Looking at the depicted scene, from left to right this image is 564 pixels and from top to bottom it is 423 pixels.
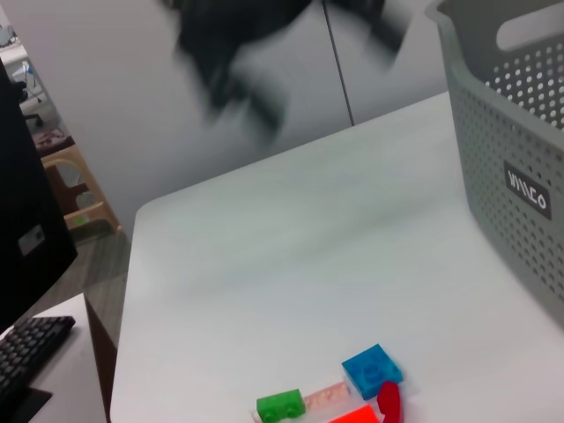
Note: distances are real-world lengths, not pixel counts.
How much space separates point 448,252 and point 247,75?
41.6 cm

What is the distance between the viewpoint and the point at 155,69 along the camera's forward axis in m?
0.74

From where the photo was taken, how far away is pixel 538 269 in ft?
1.21

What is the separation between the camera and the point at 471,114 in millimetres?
403

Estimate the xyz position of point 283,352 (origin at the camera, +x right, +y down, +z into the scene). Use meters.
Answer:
(-0.003, 0.112, 0.435)

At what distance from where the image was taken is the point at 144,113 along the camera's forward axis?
30.22 inches

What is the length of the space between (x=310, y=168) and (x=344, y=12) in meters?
0.22

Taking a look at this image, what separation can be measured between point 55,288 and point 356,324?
1969 millimetres

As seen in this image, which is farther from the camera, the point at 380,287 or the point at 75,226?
the point at 75,226

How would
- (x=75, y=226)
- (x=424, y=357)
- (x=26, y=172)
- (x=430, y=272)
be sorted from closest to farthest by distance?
(x=424, y=357) < (x=430, y=272) < (x=26, y=172) < (x=75, y=226)

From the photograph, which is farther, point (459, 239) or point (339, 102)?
point (339, 102)

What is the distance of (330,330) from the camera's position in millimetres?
439

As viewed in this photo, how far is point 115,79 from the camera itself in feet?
2.43

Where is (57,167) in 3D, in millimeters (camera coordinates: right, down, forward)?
(-1053, -212, 2470)

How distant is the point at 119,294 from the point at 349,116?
4.648 ft

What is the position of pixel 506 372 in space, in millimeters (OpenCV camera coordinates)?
(145, 105, 356)

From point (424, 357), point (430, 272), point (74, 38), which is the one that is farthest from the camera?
point (74, 38)

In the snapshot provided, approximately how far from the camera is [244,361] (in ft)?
1.44

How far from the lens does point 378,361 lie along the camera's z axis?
0.38 meters

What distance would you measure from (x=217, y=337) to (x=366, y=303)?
13.5 centimetres

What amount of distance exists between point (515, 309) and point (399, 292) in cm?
9.1

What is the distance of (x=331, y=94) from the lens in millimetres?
788

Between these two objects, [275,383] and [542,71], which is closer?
[275,383]
